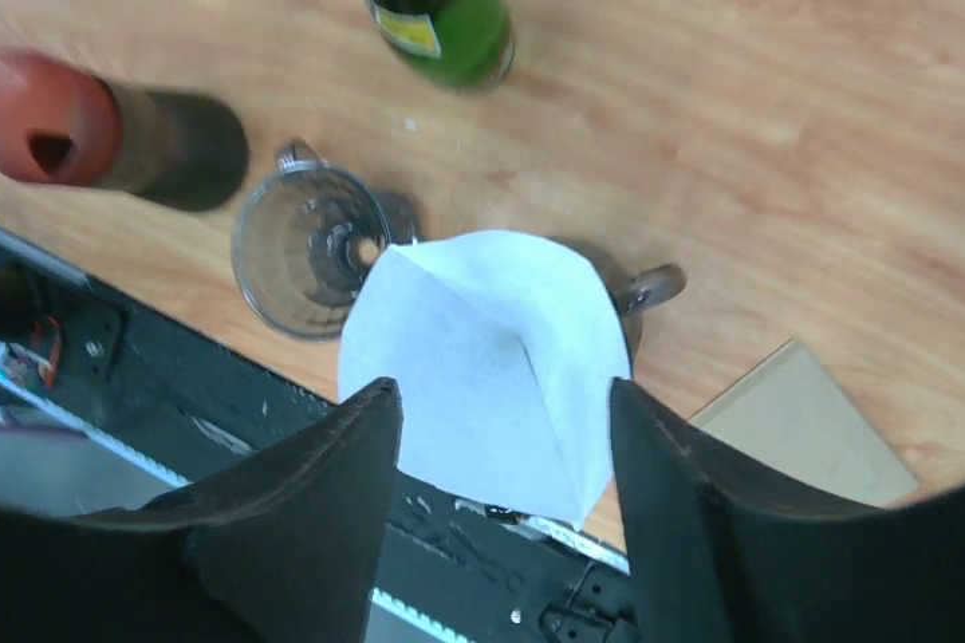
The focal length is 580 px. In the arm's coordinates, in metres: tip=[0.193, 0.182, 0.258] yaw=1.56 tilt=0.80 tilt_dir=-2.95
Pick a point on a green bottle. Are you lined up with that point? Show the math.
Green bottle: at (448, 34)
Going straight down, the gripper lands at: (517, 355)
Error right in the image: about -0.054 m
Error up in the image: about 0.147 m
Image right, in the arm's axes = (cos(yaw), sin(yaw)) = (cos(1.56), sin(1.56)) = (0.011, 1.000)
Image up, in the arm's axes = (-sin(yaw), cos(yaw)) = (-1.000, 0.011)
Move = error right * image right + error up * image up = -0.054 * (0.011, 1.000) + 0.147 * (-1.000, 0.011) = (-0.148, -0.052) m
New position = tip + move = (0.193, 0.182) + (-0.148, -0.052) = (0.045, 0.130) m
Length of the move = sqrt((-0.148)^2 + (-0.052)^2) = 0.157 m
Lined up (within 0.02 m)? 0.157 >= 0.02, so no
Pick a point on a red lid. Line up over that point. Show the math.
Red lid: at (48, 123)
Going straight down, the gripper lands at: (517, 355)
Error right in the image: about -0.276 m
Error up in the image: about 0.110 m
Image right, in the arm's axes = (cos(yaw), sin(yaw)) = (cos(1.56), sin(1.56)) = (0.011, 1.000)
Image up, in the arm's axes = (-sin(yaw), cos(yaw)) = (-1.000, 0.011)
Move = error right * image right + error up * image up = -0.276 * (0.011, 1.000) + 0.110 * (-1.000, 0.011) = (-0.113, -0.275) m
New position = tip + move = (0.193, 0.182) + (-0.113, -0.275) = (0.080, -0.093) m
Length of the move = sqrt((-0.113)^2 + (-0.275)^2) = 0.297 m
Lined up to begin with (within 0.02 m)? 0.297 >= 0.02, so no
